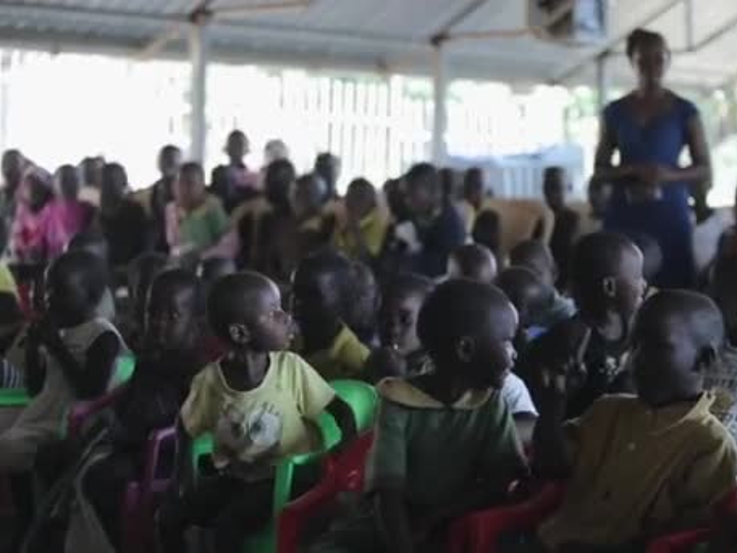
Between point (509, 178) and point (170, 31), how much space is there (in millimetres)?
4100

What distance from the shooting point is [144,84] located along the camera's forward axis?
49.7ft

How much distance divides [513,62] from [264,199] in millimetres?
5306

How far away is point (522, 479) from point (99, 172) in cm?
780

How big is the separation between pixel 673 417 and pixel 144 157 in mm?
12379

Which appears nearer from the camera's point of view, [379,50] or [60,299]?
[60,299]

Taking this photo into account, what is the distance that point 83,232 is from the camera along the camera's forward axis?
9.40 m

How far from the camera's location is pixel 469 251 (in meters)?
6.37

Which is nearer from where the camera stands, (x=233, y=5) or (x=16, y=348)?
(x=16, y=348)

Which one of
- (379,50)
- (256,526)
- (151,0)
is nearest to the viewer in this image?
(256,526)

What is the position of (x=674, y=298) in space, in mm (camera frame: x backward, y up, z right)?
(-3398, -45, 637)

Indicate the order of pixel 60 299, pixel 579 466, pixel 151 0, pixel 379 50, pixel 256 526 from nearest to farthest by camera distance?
pixel 579 466 → pixel 256 526 → pixel 60 299 → pixel 151 0 → pixel 379 50

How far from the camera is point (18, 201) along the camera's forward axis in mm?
10304

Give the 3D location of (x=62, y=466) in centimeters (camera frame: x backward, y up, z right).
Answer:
(-488, -56, -91)

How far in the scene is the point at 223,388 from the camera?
436cm

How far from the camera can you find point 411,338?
5166mm

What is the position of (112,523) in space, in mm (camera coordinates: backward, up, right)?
(-4736, -708, -736)

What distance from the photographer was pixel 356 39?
13.2 metres

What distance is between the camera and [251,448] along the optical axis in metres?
4.31

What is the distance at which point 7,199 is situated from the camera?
35.8 feet

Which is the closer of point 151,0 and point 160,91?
point 151,0

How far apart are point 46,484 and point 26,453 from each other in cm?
14

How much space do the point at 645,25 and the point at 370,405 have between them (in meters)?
10.3
